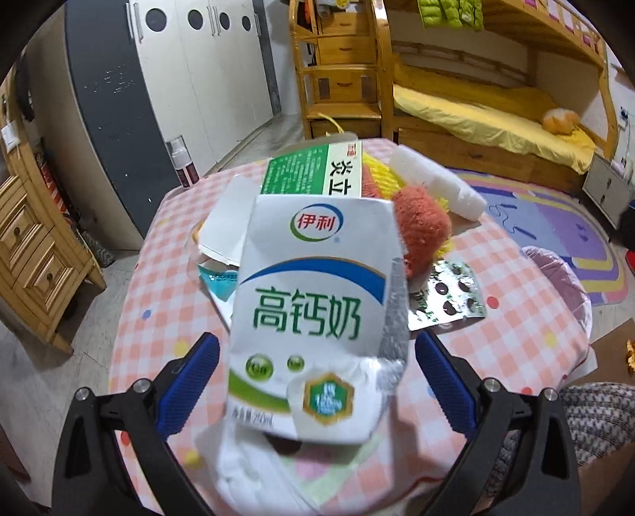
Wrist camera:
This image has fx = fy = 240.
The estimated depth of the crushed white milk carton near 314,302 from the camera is 99 millimetres.
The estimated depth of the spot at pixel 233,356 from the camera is 97 millimetres.
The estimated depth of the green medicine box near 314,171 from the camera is 163 millimetres.
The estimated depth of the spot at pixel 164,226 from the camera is 296 millimetres.
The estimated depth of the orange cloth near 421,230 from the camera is 137 millimetres.
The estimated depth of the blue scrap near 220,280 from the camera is 194 millimetres.
